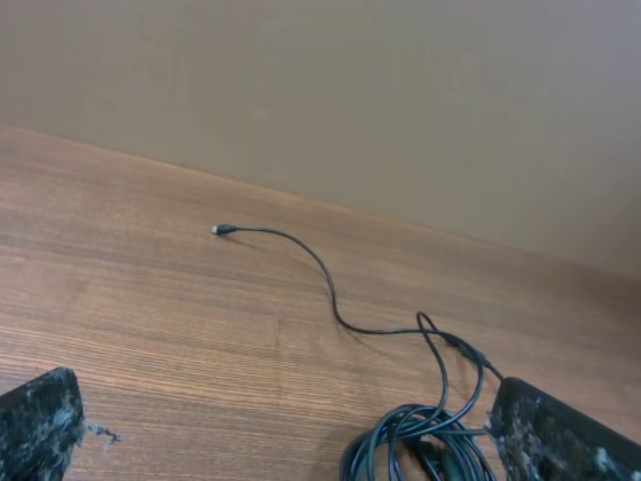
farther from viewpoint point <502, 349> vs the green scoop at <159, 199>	no green scoop in this image
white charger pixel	no white charger in view
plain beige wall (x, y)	<401, 92>
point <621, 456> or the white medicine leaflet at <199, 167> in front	not in this picture
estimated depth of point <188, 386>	29.3 centimetres
